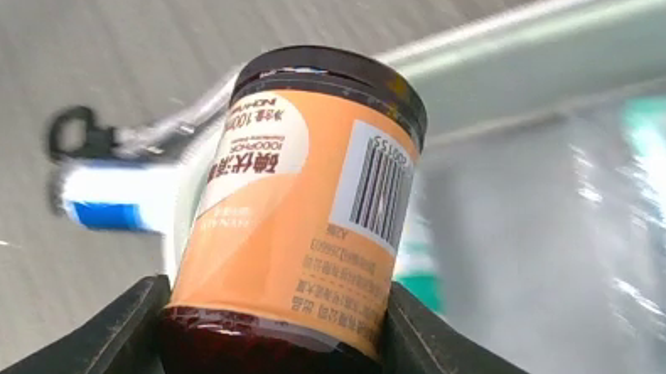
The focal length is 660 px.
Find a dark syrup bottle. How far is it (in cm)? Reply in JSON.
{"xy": [297, 233], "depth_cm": 12.1}
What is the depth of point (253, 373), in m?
0.11
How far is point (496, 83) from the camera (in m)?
0.21
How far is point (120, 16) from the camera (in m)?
0.36
